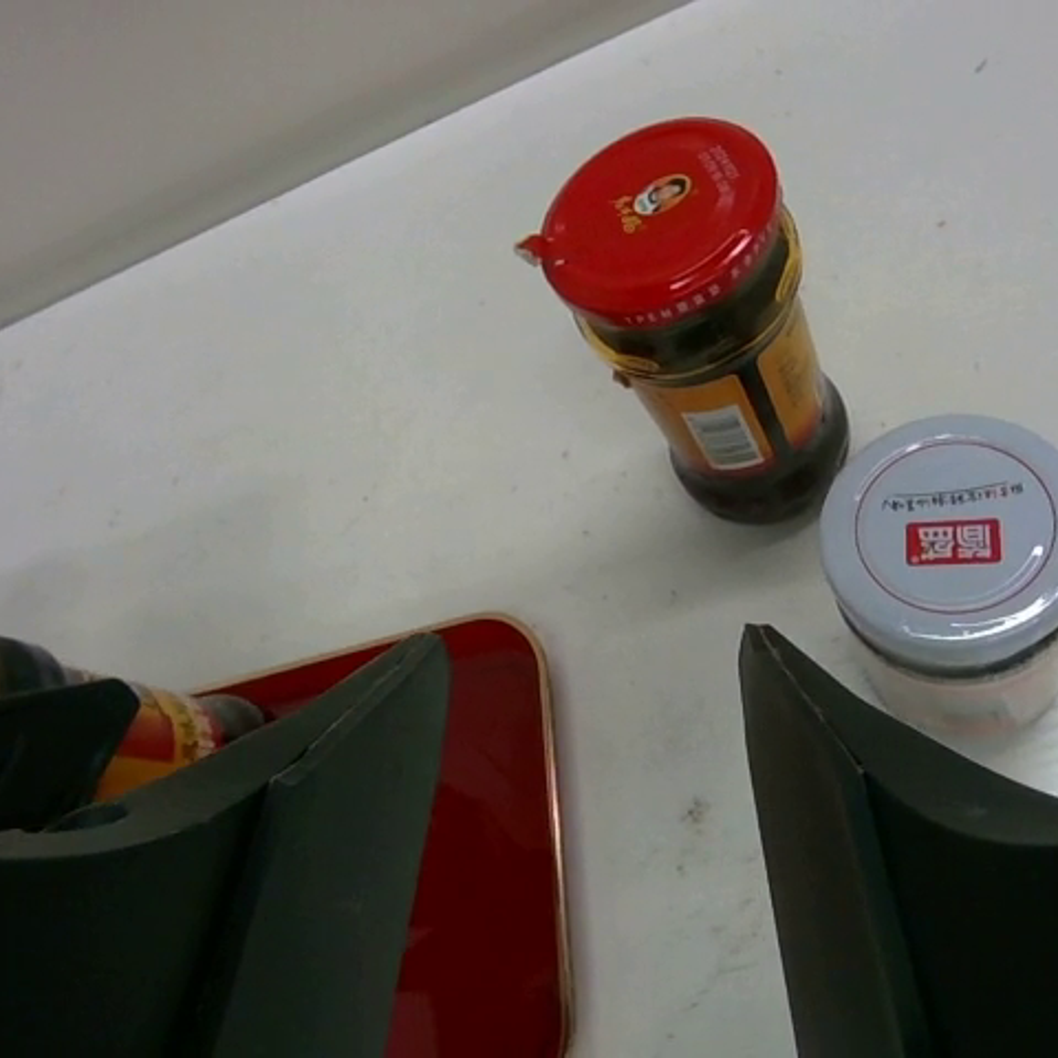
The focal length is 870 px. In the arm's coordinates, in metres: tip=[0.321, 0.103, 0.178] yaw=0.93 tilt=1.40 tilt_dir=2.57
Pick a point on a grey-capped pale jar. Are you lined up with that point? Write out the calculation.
Grey-capped pale jar: at (959, 560)
Spot straight below the gripper: (797, 819)
Gap right in the image ≈ 0.063 m
Gap up in the image ≈ 0.034 m
Image right, in the arm's axes = (cos(yaw), sin(yaw)) = (cos(0.93), sin(0.93)) = (0.598, 0.802)
Image up, in the arm's axes = (-sin(yaw), cos(yaw)) = (-0.802, 0.598)
Move = gap right * image right + gap up * image up = 0.063 * (0.598, 0.802) + 0.034 * (-0.802, 0.598) = (0.010, 0.071) m
New position = tip + move = (0.321, 0.103) + (0.010, 0.071) = (0.331, 0.174) m
Distance to move = sqrt(0.010^2 + 0.071^2) = 0.072 m
Lined up (within 0.02 m)? 0.072 >= 0.02, so no
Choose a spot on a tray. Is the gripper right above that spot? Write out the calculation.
Tray: at (492, 880)
Spot straight below the gripper: (797, 819)
Gap right in the image ≈ -0.108 m
Gap up in the image ≈ -0.012 m
Image right, in the arm's axes = (cos(yaw), sin(yaw)) = (cos(0.93), sin(0.93)) = (0.598, 0.802)
Image up, in the arm's axes = (-sin(yaw), cos(yaw)) = (-0.802, 0.598)
Move = gap right * image right + gap up * image up = -0.108 * (0.598, 0.802) + (-0.012) * (-0.802, 0.598) = (-0.055, -0.094) m
New position = tip + move = (0.321, 0.103) + (-0.055, -0.094) = (0.266, 0.009) m
Distance to move = sqrt((-0.055)^2 + (-0.094)^2) = 0.109 m
Lined up (within 0.02 m)? 0.109 >= 0.02, so no
